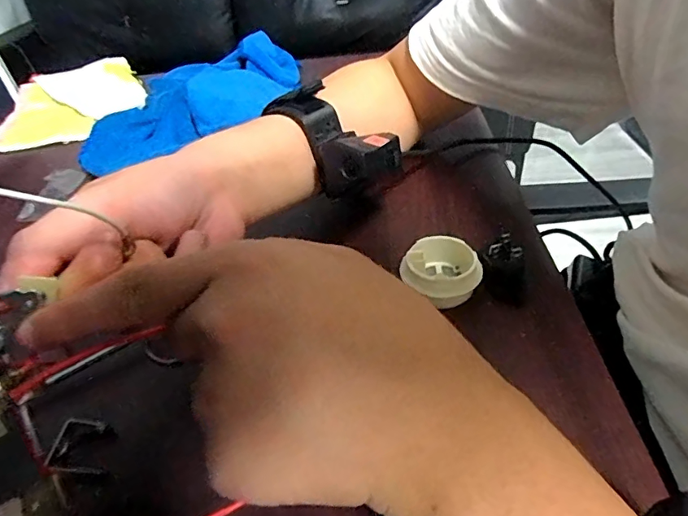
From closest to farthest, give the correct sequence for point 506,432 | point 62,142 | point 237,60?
1. point 506,432
2. point 62,142
3. point 237,60

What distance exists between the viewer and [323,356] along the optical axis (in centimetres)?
13.0

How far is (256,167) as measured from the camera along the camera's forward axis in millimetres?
253

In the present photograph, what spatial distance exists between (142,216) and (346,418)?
11.7 centimetres

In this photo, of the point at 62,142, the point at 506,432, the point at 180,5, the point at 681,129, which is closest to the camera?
the point at 506,432

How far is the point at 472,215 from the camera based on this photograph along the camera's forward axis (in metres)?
0.34

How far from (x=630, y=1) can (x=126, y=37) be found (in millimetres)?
2002

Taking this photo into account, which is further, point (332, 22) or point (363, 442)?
point (332, 22)

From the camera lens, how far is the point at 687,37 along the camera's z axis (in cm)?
19.3

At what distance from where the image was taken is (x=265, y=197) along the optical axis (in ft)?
0.84

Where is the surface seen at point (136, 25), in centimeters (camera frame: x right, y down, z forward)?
(-79.6, -88.9, 178.6)

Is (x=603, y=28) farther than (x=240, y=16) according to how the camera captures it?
No

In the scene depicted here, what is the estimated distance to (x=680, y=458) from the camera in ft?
0.90

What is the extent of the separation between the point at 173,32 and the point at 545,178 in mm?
1690

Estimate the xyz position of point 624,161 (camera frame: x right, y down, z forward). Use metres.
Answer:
(0.333, -0.114, 0.552)

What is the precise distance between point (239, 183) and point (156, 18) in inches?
73.42

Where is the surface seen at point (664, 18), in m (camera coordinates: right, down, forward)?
(0.139, -0.103, 0.202)

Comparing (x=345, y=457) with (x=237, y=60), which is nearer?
(x=345, y=457)

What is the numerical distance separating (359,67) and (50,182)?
1.059 ft

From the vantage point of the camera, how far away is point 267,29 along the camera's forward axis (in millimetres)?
1786

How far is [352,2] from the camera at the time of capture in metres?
1.74

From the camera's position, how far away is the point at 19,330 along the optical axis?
0.15m

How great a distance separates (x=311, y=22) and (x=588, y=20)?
1.70 metres
